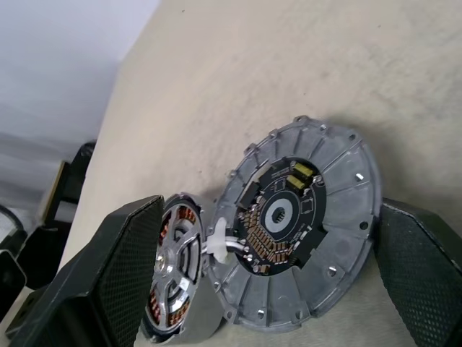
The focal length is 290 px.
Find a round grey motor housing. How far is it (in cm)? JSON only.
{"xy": [263, 300], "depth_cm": 10.8}
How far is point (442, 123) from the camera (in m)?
0.10
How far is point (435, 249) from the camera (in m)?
0.07
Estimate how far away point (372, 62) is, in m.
0.14
